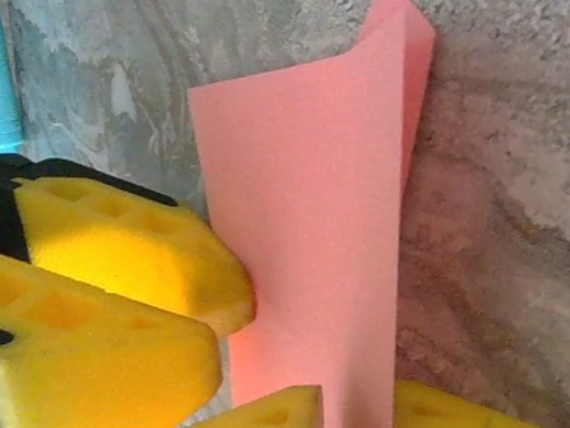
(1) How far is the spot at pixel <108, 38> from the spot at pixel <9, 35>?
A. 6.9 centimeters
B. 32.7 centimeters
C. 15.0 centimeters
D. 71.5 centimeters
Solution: C
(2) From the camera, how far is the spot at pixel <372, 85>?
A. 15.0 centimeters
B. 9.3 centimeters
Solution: B
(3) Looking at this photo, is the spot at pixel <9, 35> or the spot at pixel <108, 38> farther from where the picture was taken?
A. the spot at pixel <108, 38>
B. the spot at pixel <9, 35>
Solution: B
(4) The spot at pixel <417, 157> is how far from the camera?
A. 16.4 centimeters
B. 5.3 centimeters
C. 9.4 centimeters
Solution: C
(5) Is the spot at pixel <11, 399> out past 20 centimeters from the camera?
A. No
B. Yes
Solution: A
